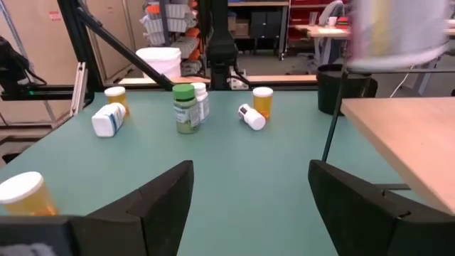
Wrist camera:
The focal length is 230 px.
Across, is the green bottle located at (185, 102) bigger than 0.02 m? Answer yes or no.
Yes
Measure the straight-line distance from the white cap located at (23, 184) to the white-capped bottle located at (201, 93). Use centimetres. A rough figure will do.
Approximately 33 cm
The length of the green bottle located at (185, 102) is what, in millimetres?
Approximately 101 mm
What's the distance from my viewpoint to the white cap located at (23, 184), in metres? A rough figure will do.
Approximately 0.27 m
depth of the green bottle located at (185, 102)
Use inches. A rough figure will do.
Approximately 18 in
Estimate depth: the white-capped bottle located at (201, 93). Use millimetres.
Approximately 497 mm
